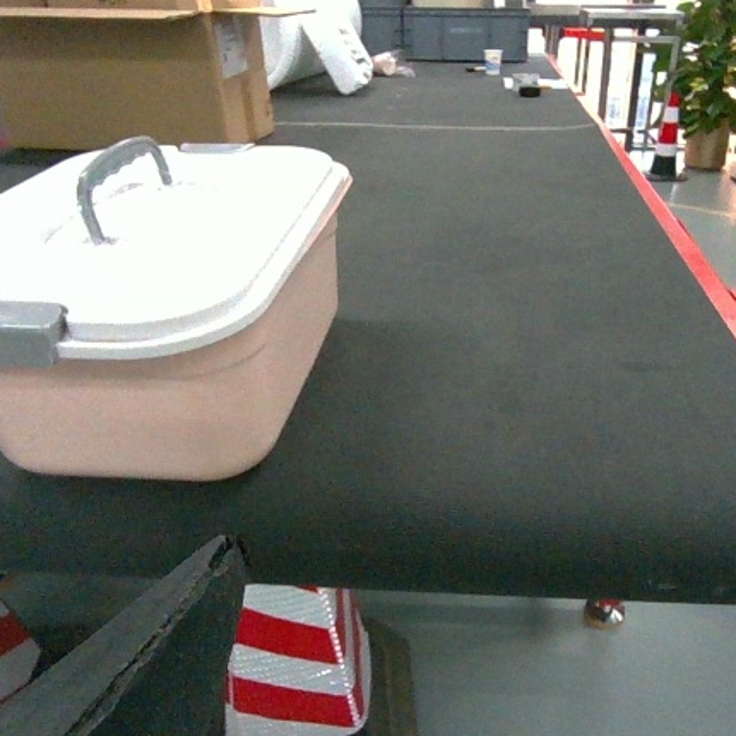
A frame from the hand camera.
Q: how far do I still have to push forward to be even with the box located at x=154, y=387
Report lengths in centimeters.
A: 27.7cm.
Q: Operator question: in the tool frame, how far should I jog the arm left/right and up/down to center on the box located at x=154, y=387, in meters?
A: Left 0.193m / down 0.128m.
